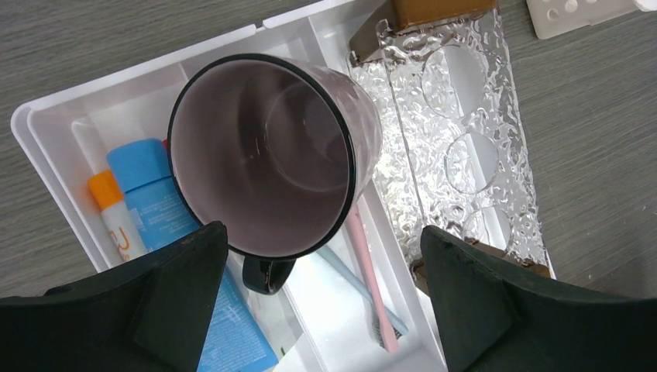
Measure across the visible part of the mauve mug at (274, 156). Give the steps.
True size ≈ 8.5 cm
Endpoints: (194, 75), (341, 224)
Size in the image = sqrt((341 - 194)^2 + (224 - 75)^2) = 209 px
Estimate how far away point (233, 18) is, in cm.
21.8
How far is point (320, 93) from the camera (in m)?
0.122
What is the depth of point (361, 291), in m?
0.250
